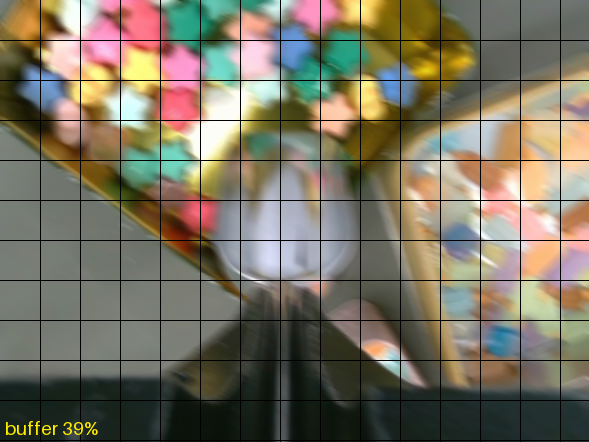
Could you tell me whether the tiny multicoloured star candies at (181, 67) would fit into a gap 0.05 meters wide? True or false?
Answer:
True.
